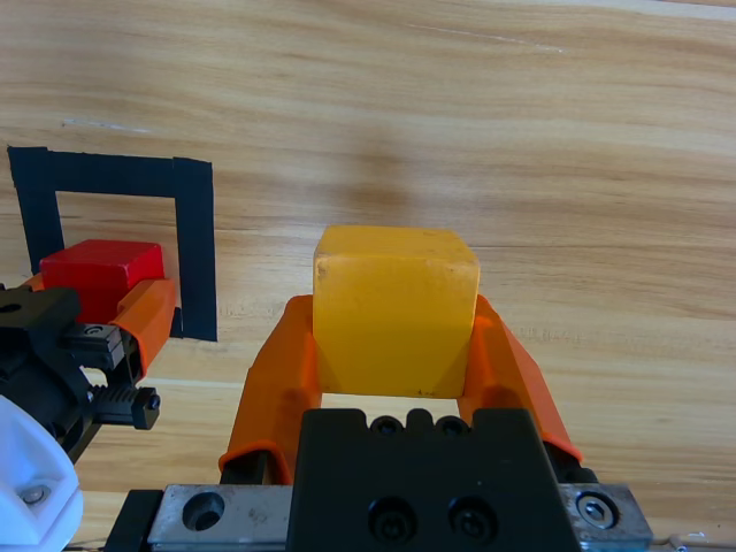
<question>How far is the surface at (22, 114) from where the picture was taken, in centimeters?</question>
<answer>22.0 cm</answer>
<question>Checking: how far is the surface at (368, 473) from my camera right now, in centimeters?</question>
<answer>7.1 cm</answer>
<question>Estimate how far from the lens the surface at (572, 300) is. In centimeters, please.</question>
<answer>25.9 cm</answer>
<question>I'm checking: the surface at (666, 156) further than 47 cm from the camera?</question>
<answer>No</answer>
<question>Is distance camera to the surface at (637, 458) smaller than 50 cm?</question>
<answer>Yes</answer>
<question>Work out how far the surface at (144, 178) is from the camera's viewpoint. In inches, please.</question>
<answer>9.1 in</answer>
